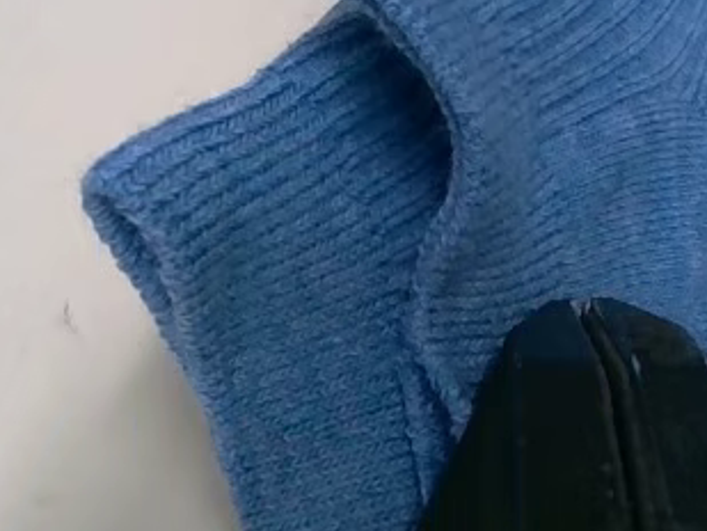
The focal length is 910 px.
> Pixel (88, 326) or pixel (152, 289): which one is farther away from the camera?
pixel (88, 326)
> Where along the depth axis is pixel (586, 271), counting from the camera in m? Roughly is fine.
0.10
> Q: distance between pixel (586, 271) and pixel (328, 330) in m? Roughly is fine.
0.03
> In this image, is pixel (291, 81) over 0.2m away from the camera? Yes or no?
no
> I want to know how far pixel (465, 111) is from the camera. Measure in m. Roughly is fine.
0.08
